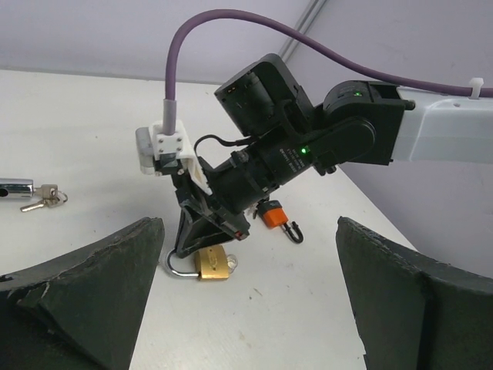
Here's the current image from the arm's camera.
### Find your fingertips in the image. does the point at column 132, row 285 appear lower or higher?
Lower.

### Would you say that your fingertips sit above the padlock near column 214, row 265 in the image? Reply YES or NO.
YES.

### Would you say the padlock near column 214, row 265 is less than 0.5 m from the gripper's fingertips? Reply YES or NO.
YES.

